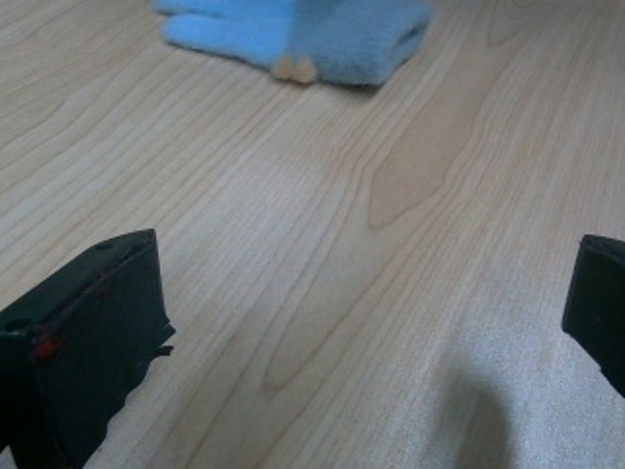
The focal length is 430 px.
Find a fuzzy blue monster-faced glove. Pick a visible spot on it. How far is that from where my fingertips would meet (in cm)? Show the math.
Where the fingertips would meet: pixel (360, 263), depth: about 11.4 cm
Fuzzy blue monster-faced glove: pixel (336, 42), depth: about 16.9 cm
Ahead = object depth - fingertip depth = 16.9 - 11.4 = 5.5 cm
Right of the fingertips: about -0.5 cm
Down from the fingertips: about -8.4 cm
Straight-line distance = sqrt(ahead^2 + right^2 + down^2) = sqrt(5.5^2 + (-0.5)^2 + (-8.4)^2) = 10.1 cm
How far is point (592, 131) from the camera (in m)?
0.170
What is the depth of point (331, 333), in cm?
11.6
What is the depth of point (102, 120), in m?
0.160
